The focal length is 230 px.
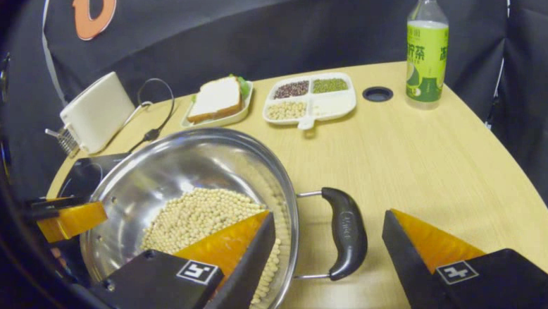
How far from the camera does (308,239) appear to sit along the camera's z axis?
211mm

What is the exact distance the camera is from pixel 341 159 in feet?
0.901

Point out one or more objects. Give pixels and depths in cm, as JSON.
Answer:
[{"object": "worktop", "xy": [438, 166], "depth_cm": 21.6}]

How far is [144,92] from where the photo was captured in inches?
27.30

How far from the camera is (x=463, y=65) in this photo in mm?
478

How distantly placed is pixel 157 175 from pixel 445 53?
449 millimetres

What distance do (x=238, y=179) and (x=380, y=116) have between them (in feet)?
0.752

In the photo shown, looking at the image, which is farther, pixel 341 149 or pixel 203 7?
pixel 203 7

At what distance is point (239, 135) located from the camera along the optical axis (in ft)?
0.795

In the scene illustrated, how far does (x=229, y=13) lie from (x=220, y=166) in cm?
51.3

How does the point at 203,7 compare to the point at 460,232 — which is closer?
the point at 460,232

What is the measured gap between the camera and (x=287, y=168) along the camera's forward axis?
29.4 cm

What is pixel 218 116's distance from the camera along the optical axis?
1.330ft

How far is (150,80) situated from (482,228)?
2.913 ft

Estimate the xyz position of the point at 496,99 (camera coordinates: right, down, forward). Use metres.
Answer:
(0.840, -0.219, 0.531)

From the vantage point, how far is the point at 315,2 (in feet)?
1.518

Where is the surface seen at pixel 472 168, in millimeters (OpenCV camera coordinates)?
(228, 29, 191)

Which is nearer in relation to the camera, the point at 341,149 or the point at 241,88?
the point at 341,149
